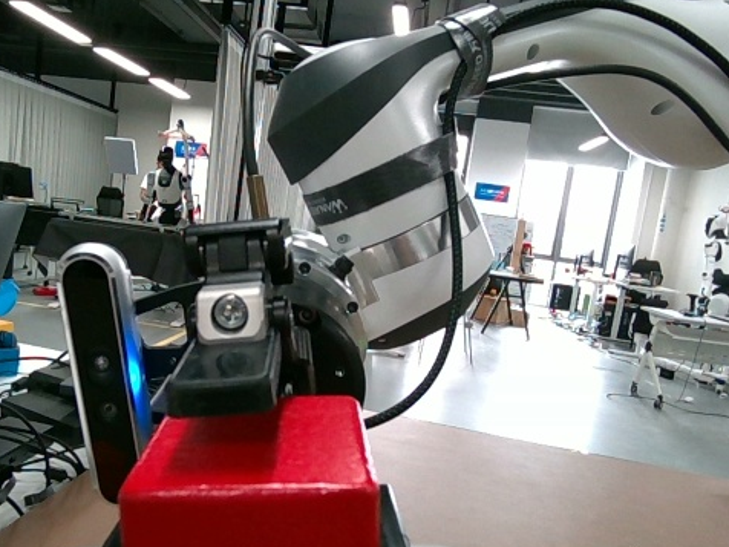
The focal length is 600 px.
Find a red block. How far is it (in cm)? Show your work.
Position in the image: (253, 510)
Edge pixels: (121, 524), (379, 524)
Span in the image = 379 - 121 = 258 px
Actual span ≈ 4.7 cm
Depth = focal length × actual span / span in the image = 600 × 4.7 / 258 = 10.9 cm
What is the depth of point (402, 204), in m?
0.355
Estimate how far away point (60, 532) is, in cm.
73.7
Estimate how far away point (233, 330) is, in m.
0.132
